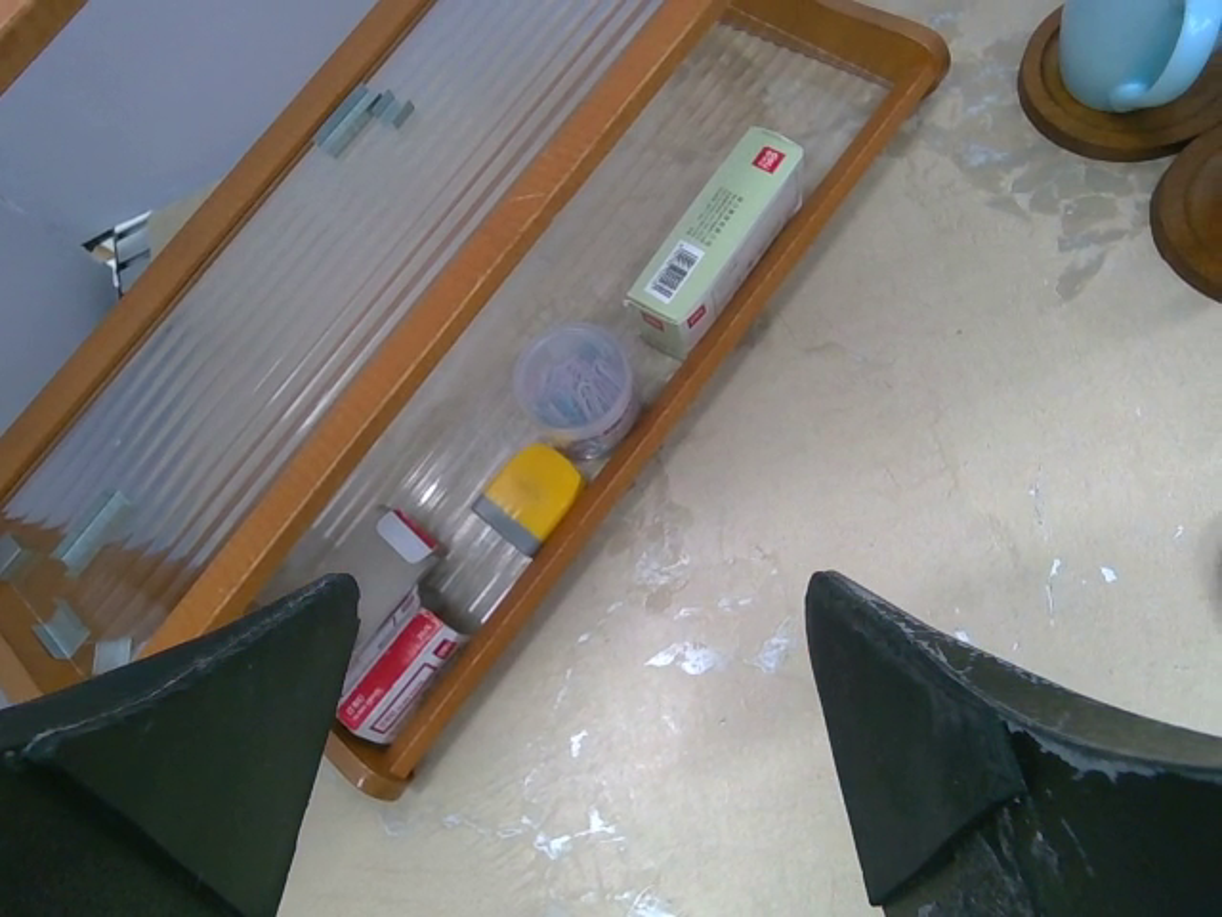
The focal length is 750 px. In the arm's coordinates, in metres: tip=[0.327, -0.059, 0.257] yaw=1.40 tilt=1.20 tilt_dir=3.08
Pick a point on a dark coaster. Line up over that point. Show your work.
Dark coaster: at (1152, 132)
Going straight down, the gripper lands at: (723, 678)
Gap right in the image ≈ 0.239 m
Gap up in the image ≈ 0.267 m
Image right, in the arm's axes = (cos(yaw), sin(yaw)) = (cos(1.40), sin(1.40)) = (0.170, 0.985)
Image up, in the arm's axes = (-sin(yaw), cos(yaw)) = (-0.985, 0.170)
Move = gap right × image right + gap up × image up = 0.239 × (0.170, 0.985) + 0.267 × (-0.985, 0.170) = (-0.222, 0.281) m
Target = tip + move = (0.327, -0.059) + (-0.222, 0.281) = (0.105, 0.222) m
Length of the move = √((-0.222)² + 0.281²) = 0.358 m
Already lined up (within 0.02 m)? 0.358 ≥ 0.02, so no
